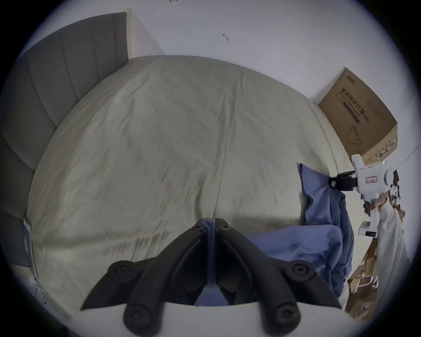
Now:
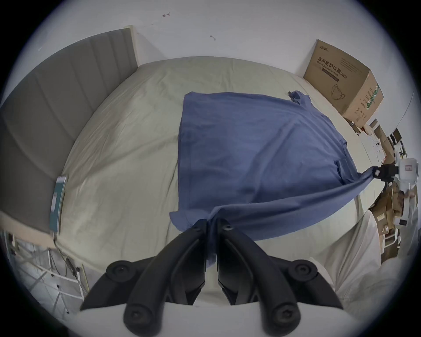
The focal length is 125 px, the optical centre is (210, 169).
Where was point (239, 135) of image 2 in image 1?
hidden
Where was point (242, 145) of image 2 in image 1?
hidden
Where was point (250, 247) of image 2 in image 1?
on the gripper
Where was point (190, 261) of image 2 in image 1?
on the gripper
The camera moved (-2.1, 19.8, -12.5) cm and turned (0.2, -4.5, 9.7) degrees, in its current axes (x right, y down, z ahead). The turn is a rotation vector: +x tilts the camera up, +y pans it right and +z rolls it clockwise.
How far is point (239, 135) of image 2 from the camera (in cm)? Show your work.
In image 1: hidden, so can't triangulate
Depth ≈ 28.1 cm
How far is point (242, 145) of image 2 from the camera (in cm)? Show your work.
In image 1: hidden, so can't triangulate
Depth ≈ 26.6 cm
